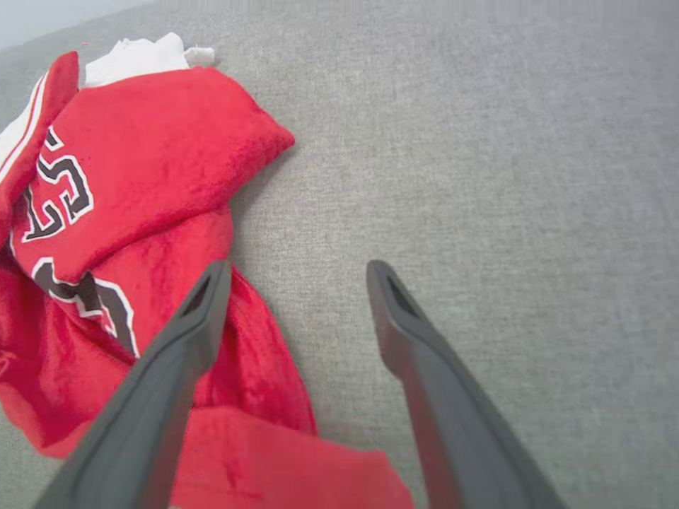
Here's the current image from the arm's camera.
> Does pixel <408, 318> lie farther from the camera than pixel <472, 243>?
no
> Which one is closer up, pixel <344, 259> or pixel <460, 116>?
pixel <344, 259>
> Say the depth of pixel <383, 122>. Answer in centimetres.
approx. 20.1cm
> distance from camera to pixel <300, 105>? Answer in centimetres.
approx. 21.5cm
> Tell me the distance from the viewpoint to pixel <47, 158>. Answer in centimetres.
approx. 16.2cm
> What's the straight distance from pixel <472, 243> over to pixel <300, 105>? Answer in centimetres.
approx. 13.2cm
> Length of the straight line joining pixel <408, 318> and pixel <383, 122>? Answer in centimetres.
approx. 14.7cm
